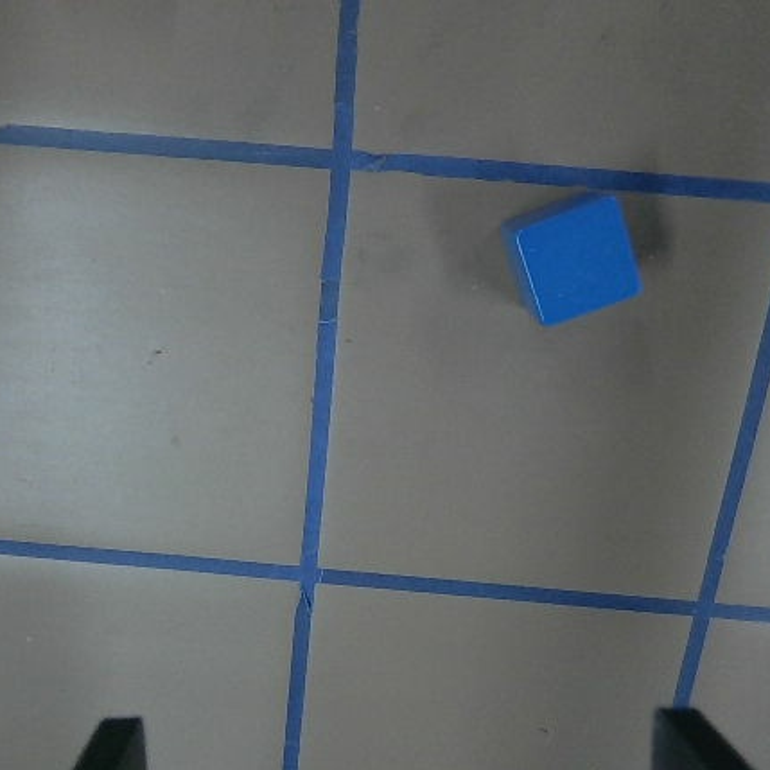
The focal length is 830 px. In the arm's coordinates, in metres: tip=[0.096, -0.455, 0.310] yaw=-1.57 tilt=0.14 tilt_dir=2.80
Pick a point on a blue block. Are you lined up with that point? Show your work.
Blue block: pixel (569, 250)
Where the gripper would land: (380, 396)
Gap right in the image ≈ 0.089 m
Gap up in the image ≈ 0.080 m
Image right, in the arm's axes = (cos(yaw), sin(yaw)) = (cos(-1.57), sin(-1.57)) = (0.001, -1.000)
Image up, in the arm's axes = (-sin(yaw), cos(yaw)) = (1.000, 0.001)
Move = gap right * image right + gap up * image up = 0.089 * (0.001, -1.000) + 0.080 * (1.000, 0.001) = (0.080, -0.089) m
Target = tip + move = (0.096, -0.455) + (0.080, -0.089) = (0.176, -0.544) m
Distance to move = sqrt(0.080^2 + (-0.089)^2) = 0.120 m
Lined up (within 0.02 m)? 0.120 >= 0.02, so no
